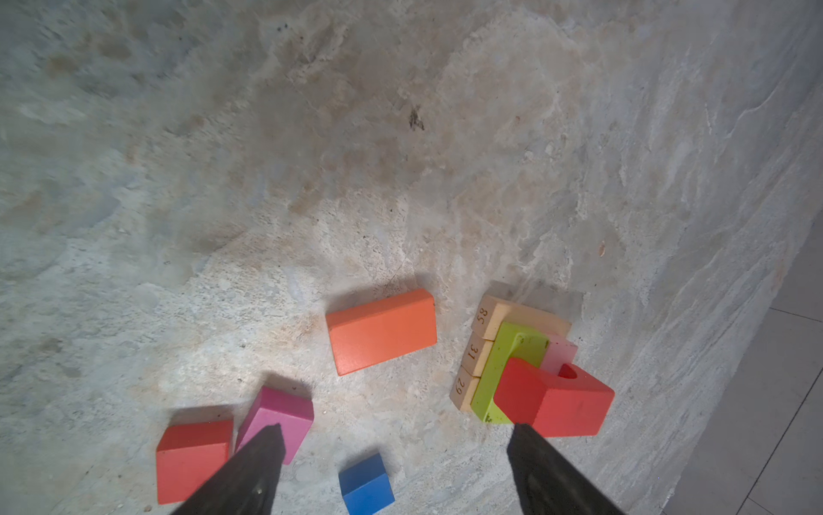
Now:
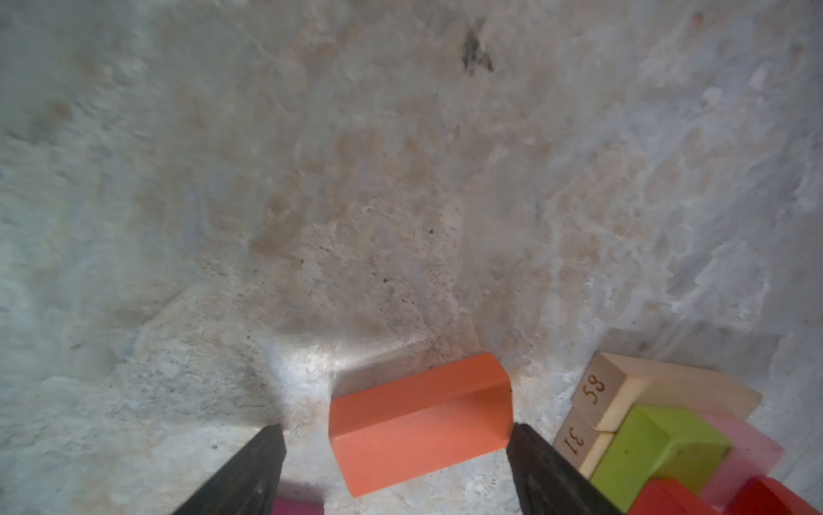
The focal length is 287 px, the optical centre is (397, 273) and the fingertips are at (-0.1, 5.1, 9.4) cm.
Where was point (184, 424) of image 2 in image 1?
[226, 326]
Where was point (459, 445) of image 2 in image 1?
[404, 339]
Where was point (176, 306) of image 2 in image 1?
[238, 241]
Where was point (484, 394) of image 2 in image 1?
[419, 305]
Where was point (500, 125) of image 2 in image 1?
[427, 157]
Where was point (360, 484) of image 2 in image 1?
[346, 364]
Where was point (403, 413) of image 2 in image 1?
[375, 314]
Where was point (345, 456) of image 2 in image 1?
[337, 343]
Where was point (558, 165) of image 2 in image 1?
[457, 181]
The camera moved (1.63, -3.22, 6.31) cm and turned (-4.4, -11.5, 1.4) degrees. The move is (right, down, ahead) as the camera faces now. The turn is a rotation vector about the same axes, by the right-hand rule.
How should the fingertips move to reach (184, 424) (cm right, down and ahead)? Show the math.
Match in image 1: (226, 326)
Lens distortion: small
With the camera's turn undone = (226, 326) rotated by (4.4, 11.5, -1.4) degrees = (299, 303)
Disparity in y = 303 - 424 = -121 px
Pixels from centre = 303 - 273 = 30 px
Depth = (focal length * move down - pixels from centre * move ahead) / disparity = (287 * (-3.22) - 30 * 6.31) / (-121) = (-924.14 - 189.3) / (-121) = -1113.44 / (-121) = 9.2 cm
Right of the camera: about -6.8 cm
Down from the camera: about 4.5 cm
Offset = (right, down, depth) - fingertips = (-6.8, 4.5, 9.2) - (-0.1, 5.1, 9.4) = (-6.7, -0.6, -0.2) cm
Would closing now pinch that exact spot? no
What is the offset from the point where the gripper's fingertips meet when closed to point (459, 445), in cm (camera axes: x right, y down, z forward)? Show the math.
Match in image 1: (404, 339)
Lens distortion: small
With the camera's turn undone = (404, 339) rotated by (4.4, 11.5, -1.4) degrees = (464, 317)
Disparity in y = 317 - 445 = -128 px
Pixels from centre = 317 - 273 = 44 px
Depth = (focal length * move down - pixels from centre * move ahead) / disparity = (287 * (-3.22) - 44 * 6.31) / (-128) = (-924.14 - 277.64) / (-128) = -1201.78 / (-128) = 9.4 cm
Right of the camera: about 2.0 cm
Down from the camera: about 5.2 cm
Offset = (right, down, depth) - fingertips = (2.0, 5.2, 9.4) - (-0.1, 5.1, 9.4) = (2.1, 0.1, 0.0) cm
Would closing now pinch that exact spot? maybe
